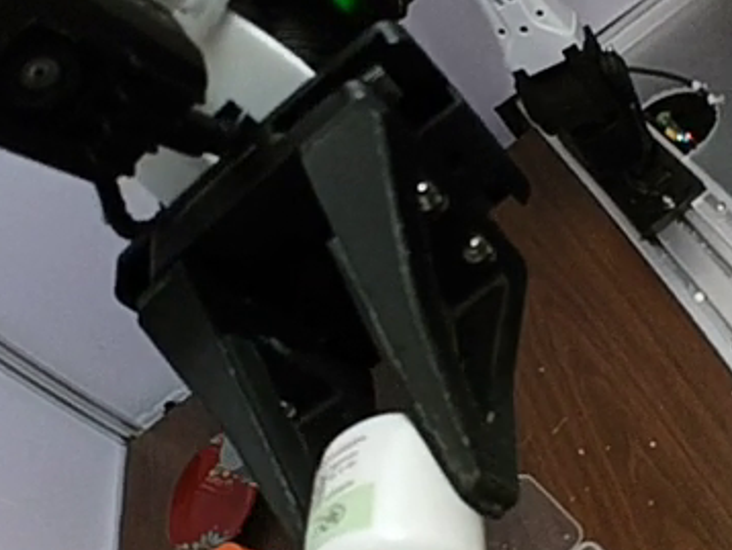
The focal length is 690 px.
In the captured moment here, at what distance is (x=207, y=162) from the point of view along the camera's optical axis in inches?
6.58

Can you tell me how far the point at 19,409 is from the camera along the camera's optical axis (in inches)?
33.77

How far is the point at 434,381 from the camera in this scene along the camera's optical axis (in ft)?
0.378

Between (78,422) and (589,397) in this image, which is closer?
(589,397)

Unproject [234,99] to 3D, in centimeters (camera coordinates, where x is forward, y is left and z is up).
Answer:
(15.8, 3.1, 4.2)

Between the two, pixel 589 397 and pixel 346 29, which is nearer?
pixel 346 29

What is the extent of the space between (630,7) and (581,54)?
1.062 ft

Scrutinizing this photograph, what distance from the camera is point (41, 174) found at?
756 millimetres

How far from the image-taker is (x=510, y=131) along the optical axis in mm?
803

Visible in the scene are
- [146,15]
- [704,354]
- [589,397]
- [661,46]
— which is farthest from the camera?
[661,46]

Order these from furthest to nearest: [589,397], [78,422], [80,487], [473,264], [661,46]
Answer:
1. [78,422]
2. [80,487]
3. [661,46]
4. [589,397]
5. [473,264]

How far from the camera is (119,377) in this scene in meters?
0.956

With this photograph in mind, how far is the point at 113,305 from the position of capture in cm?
88.2

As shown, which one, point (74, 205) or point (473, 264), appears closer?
point (473, 264)

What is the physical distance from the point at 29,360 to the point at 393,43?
91.5 cm

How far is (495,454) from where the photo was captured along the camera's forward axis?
116mm

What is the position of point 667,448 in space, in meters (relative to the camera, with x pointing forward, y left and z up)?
(0.425, -0.204, -0.118)

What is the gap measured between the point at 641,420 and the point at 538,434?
0.275 feet

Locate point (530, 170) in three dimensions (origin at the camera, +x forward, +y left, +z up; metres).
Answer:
(0.706, -0.173, 0.110)

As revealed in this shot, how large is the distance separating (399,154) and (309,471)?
6.5 cm

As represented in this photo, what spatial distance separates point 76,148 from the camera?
4.90 inches

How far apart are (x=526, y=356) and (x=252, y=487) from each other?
305 mm

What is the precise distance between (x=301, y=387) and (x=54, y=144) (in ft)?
0.267
